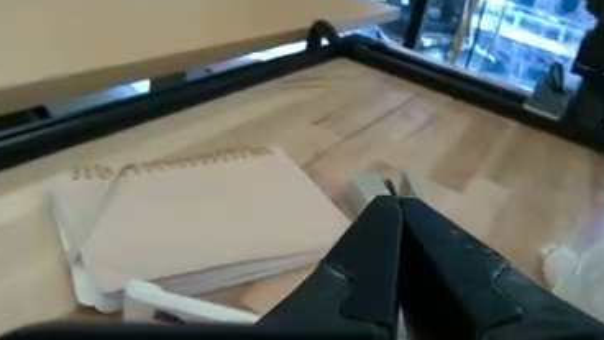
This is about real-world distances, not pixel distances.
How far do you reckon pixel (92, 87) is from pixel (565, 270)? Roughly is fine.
46 centimetres
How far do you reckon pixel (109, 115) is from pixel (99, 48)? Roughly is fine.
16 centimetres
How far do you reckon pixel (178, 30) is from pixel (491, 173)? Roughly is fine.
44 centimetres
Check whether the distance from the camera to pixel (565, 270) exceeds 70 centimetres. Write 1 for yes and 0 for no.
0
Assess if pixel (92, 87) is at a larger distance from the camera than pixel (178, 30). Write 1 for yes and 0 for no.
0
